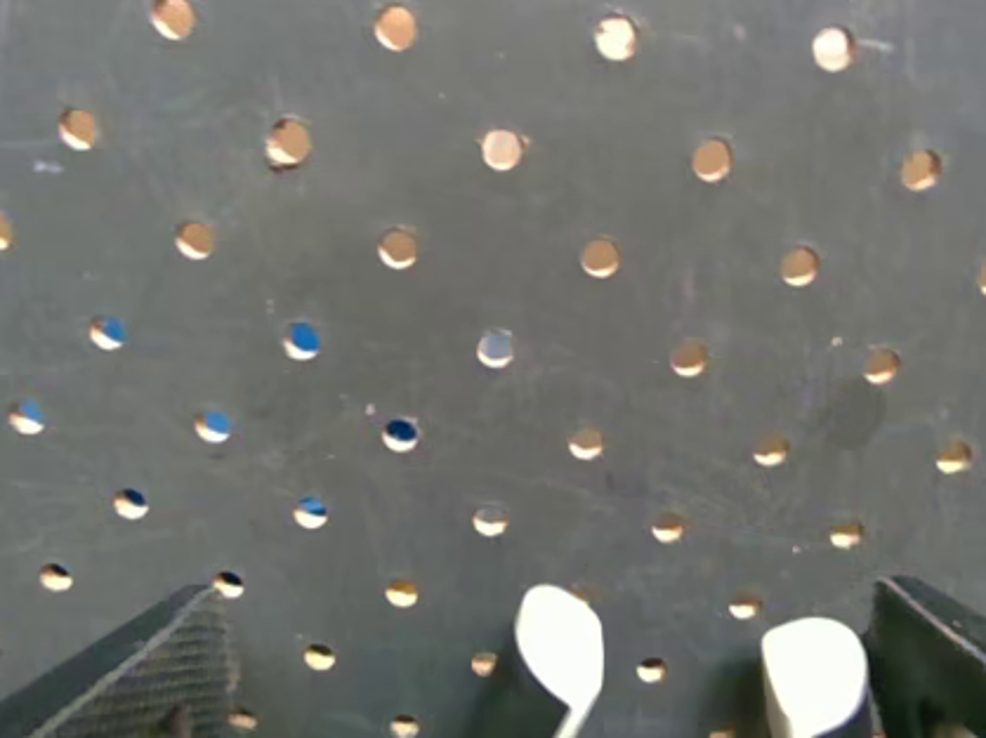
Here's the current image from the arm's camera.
how far to the pegboard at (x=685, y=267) from the fingertips
Report lengths in cm. Just the number.
5.0
